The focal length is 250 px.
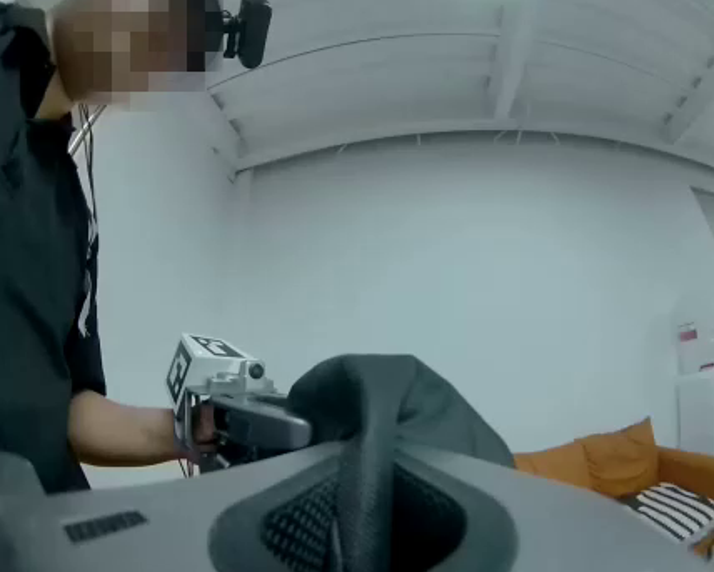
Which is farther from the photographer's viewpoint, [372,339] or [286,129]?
[286,129]

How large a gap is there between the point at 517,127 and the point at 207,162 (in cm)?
214.6

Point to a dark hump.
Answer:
(394, 401)

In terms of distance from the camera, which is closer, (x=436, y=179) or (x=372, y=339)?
(x=372, y=339)

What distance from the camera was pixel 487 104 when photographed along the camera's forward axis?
1.451 m

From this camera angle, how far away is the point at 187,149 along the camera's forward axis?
52.56 inches

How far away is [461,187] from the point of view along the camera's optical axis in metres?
1.530

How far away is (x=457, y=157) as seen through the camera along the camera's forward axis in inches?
63.56

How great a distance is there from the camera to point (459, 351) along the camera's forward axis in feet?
3.987

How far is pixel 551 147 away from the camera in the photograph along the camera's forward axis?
1522mm

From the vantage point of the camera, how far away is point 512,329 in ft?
3.918

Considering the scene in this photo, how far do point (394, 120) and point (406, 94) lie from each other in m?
0.206

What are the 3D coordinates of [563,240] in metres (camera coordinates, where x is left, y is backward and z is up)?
(-1.264, -1.289, 0.311)

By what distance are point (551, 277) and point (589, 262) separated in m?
0.324

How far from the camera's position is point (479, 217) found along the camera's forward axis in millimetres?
1438

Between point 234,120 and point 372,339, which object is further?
point 234,120

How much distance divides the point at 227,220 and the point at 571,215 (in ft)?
7.766

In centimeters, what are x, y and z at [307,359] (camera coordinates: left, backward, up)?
(27.8, -135.3, -40.8)
